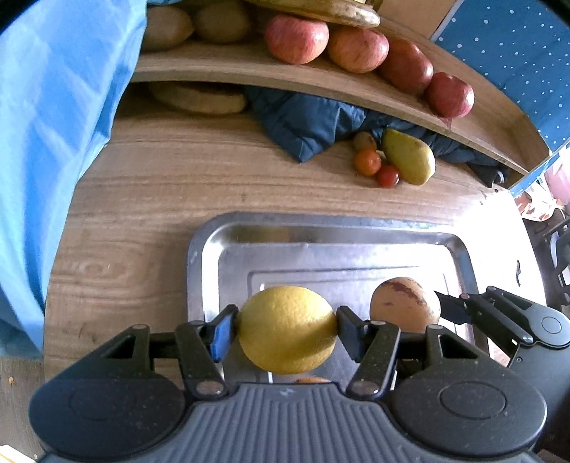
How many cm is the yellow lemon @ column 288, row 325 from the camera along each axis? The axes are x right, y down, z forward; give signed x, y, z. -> (0.0, 3.8, 12.0)
